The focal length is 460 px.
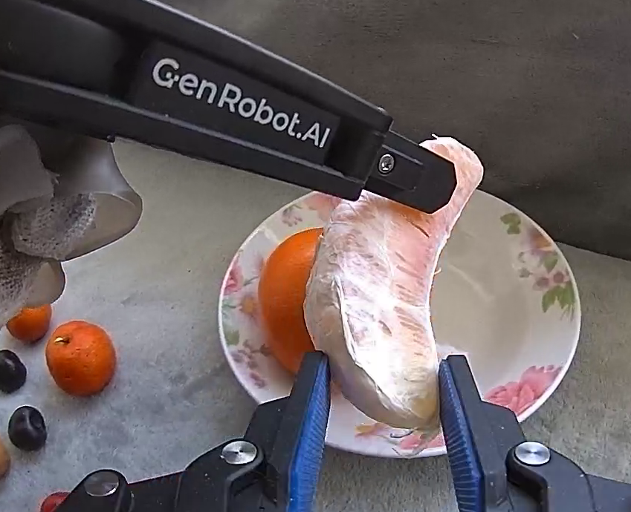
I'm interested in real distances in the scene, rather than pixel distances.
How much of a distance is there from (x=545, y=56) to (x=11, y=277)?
0.246 metres

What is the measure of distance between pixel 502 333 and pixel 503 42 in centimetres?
15.3

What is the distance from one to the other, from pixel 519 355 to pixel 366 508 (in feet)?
0.322

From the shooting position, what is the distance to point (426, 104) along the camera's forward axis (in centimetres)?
25.7

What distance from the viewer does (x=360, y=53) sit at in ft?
0.811

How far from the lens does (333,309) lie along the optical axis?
11.6cm

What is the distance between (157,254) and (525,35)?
0.262 metres

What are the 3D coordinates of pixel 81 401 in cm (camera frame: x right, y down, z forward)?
(-13.0, 7.8, 21.8)

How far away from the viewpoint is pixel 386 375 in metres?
0.108

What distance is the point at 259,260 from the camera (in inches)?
9.77

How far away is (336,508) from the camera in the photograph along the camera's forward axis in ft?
0.559

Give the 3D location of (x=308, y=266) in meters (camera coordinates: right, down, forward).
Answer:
(-0.003, 0.004, 0.187)

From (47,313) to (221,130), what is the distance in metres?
0.251

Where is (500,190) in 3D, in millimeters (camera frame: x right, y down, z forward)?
(117, -42, 273)

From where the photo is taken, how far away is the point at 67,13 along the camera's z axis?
1.80 inches

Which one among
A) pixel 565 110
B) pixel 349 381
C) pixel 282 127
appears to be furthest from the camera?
pixel 565 110

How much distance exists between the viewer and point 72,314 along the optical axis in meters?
0.265

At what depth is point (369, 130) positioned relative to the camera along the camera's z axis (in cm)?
7.6

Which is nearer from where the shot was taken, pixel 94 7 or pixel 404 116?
pixel 94 7

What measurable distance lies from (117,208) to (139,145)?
0.346 meters

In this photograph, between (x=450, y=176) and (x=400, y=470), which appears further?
(x=400, y=470)

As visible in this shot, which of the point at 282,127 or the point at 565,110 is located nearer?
the point at 282,127

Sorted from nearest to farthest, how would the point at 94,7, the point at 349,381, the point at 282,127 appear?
the point at 94,7
the point at 282,127
the point at 349,381
